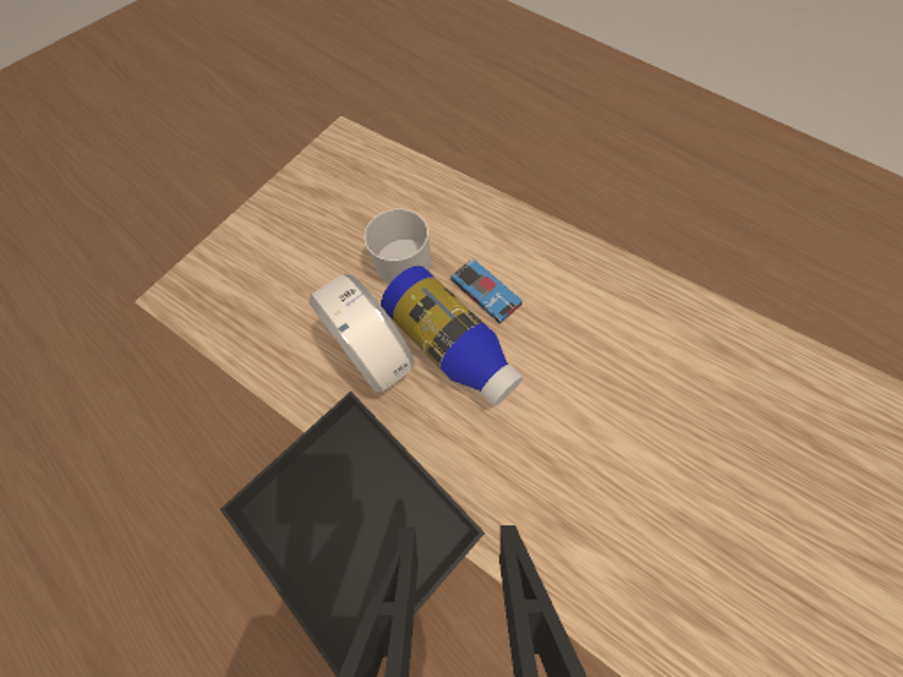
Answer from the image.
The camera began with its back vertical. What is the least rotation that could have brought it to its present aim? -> 66°
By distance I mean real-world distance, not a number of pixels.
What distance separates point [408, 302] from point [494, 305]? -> 0.077 meters
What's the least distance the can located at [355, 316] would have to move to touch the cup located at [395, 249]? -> 0.031 meters
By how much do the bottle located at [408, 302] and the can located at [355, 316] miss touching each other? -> 0.008 meters
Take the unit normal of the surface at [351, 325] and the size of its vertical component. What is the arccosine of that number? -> 17°
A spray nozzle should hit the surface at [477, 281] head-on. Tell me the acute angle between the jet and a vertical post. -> 1°
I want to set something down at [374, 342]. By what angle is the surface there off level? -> 41°
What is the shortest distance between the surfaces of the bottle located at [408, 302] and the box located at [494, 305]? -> 0.021 meters
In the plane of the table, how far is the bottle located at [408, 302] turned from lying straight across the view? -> 48°
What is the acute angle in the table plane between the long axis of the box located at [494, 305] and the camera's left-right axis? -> 47°
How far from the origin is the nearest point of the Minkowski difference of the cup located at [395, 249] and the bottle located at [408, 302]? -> 0.010 meters
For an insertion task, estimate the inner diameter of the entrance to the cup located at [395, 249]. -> 0.050 meters
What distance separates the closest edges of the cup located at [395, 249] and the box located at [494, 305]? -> 0.022 meters
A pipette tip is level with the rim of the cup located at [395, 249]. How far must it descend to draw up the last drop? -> 0.038 meters
